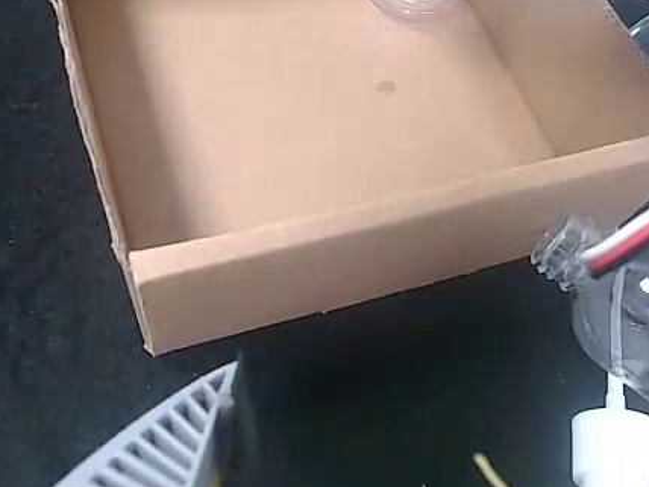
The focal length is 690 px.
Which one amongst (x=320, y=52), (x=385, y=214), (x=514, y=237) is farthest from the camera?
(x=320, y=52)

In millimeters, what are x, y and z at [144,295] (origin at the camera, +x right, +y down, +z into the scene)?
(-40, 11, 153)

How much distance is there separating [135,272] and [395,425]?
9.2 cm

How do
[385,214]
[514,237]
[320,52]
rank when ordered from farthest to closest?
[320,52], [514,237], [385,214]

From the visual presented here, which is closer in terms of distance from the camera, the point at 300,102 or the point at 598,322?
the point at 598,322

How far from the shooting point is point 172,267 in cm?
14.9

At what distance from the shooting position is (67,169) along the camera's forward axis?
0.22 m

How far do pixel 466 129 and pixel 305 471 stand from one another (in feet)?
0.43

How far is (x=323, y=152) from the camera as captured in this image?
23.7 centimetres

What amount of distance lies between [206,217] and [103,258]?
0.03 metres

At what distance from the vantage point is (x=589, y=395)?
208mm

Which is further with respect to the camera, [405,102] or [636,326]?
[405,102]

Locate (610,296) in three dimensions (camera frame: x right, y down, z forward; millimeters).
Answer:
(80, 15, 195)

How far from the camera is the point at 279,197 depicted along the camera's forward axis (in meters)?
0.23

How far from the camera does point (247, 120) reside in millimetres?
239

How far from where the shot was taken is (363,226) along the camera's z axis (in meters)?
0.16

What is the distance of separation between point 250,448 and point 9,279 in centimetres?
8.6

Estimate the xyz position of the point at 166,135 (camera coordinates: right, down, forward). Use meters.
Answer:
(-0.053, -0.036, 0.231)

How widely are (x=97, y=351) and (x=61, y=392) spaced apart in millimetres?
14

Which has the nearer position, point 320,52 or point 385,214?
point 385,214

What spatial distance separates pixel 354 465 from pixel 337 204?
0.273 ft

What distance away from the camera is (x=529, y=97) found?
0.26 meters

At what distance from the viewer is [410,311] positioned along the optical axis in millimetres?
214
